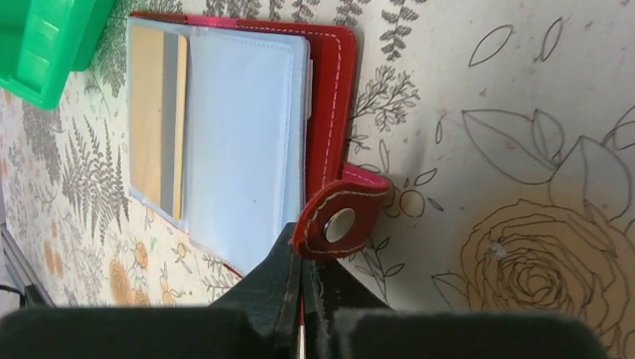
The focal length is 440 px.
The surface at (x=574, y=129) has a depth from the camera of 94 millimetres.
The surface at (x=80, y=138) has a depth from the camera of 334 millimetres.
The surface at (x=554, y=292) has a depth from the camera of 100 millimetres.
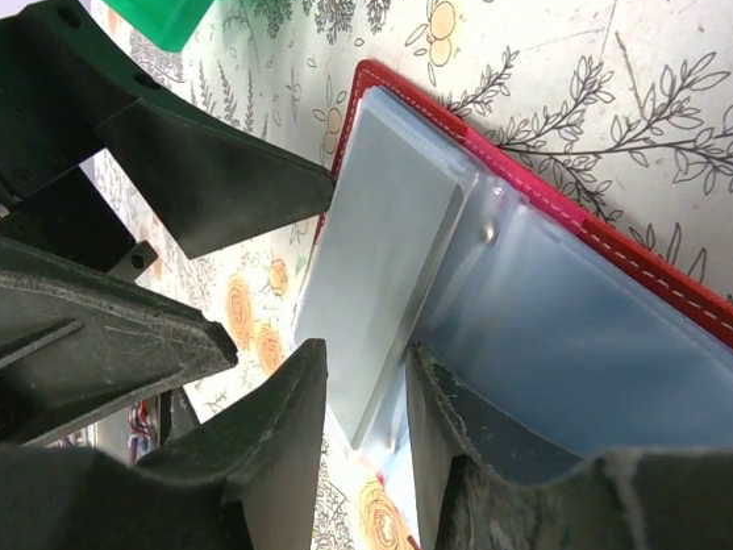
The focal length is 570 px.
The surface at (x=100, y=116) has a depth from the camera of 200 millimetres.
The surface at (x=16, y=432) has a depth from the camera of 151 millimetres.
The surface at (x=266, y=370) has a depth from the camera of 277 millimetres.
